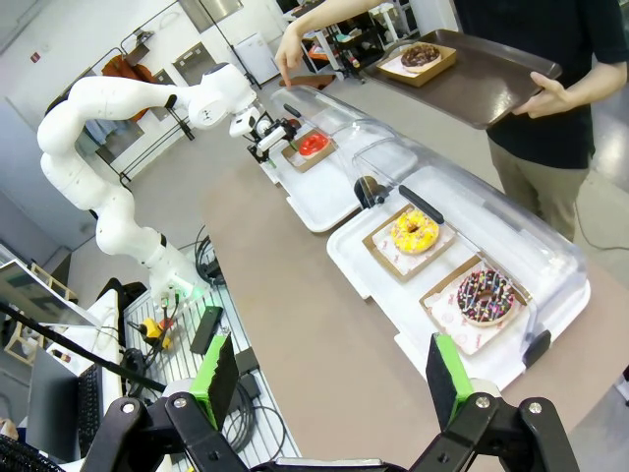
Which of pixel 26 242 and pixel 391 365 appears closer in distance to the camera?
pixel 391 365

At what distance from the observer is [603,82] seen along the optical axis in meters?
0.457

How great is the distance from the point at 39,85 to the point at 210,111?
3.667 metres

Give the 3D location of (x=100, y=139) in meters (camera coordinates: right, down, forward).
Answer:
(-2.412, -1.150, 3.308)

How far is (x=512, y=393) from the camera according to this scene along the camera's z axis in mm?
439

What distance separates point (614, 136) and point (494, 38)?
5.388 ft

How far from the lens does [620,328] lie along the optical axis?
0.400 metres

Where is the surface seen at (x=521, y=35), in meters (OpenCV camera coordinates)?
(0.390, -0.401, 0.529)

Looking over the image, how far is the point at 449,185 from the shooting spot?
0.696 m

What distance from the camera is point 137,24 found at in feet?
9.768

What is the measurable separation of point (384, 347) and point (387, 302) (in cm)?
8.1

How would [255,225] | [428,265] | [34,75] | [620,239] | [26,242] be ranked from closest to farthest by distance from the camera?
1. [428,265]
2. [255,225]
3. [620,239]
4. [34,75]
5. [26,242]

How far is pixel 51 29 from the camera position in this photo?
248.9 cm

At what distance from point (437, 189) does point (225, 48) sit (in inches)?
151.48

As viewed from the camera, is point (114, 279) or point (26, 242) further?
point (26, 242)

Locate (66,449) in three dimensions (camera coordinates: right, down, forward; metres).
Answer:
(-0.759, 0.618, 0.743)

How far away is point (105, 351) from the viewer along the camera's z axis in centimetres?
100.6

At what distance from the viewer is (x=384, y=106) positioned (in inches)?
102.98

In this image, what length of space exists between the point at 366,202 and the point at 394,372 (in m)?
0.364

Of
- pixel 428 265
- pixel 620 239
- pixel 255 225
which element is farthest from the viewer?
pixel 620 239

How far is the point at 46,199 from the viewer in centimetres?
336.3

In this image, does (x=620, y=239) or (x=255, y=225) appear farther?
(x=620, y=239)

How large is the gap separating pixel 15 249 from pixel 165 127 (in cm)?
253.1
